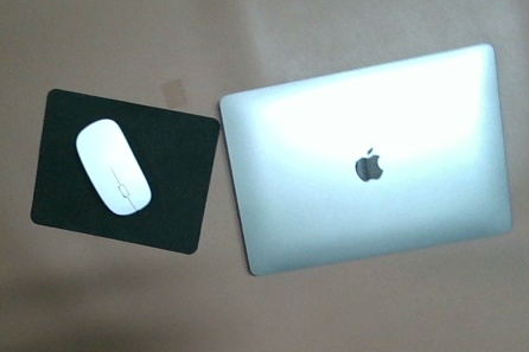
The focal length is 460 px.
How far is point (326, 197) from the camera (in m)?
0.524
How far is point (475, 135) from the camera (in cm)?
50.6
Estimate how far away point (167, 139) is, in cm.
53.0
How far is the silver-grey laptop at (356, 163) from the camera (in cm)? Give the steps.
Physical size ≈ 30.1 cm
Opposite edges: (235, 185), (502, 137)
Apparent size = √((502 - 235)² + (185 - 137)²) = 271 px
Distance from the camera = focal length × physical size / apparent size = 460 × 30.1 / 271 = 51.1 cm
